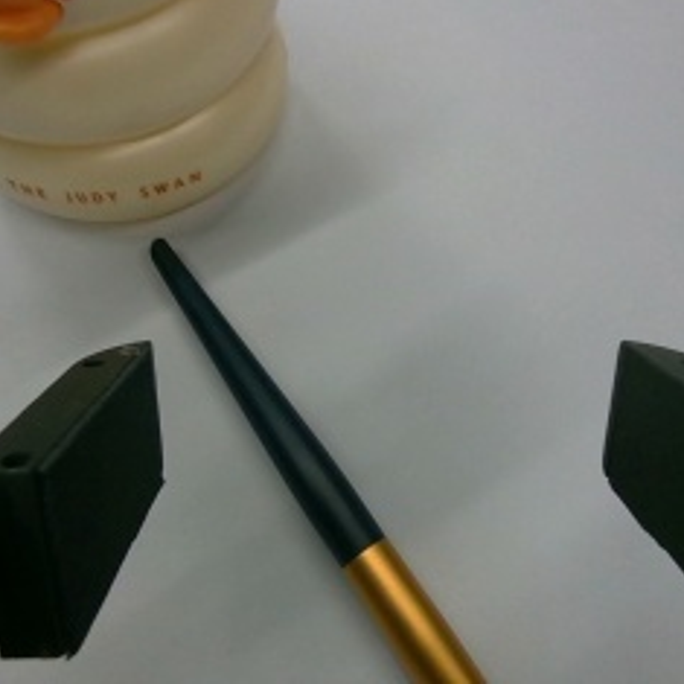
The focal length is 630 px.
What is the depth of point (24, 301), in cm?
18.0
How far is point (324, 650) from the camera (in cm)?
14.2
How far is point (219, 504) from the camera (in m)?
0.156
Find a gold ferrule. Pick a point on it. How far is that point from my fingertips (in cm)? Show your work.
Where the fingertips would meet: pixel (388, 377), depth ≈ 11.4 cm
Gold ferrule: pixel (426, 647), depth ≈ 13.5 cm
Ahead = object depth − fingertip depth = 13.5 − 11.4 = 2.1 cm
Right of the fingertips ≈ 1.0 cm
Down from the fingertips ≈ 6.0 cm
Distance = √(ahead² + right² + down²) = √(2.1² + 1.0² + 6.0²) = 6.4 cm
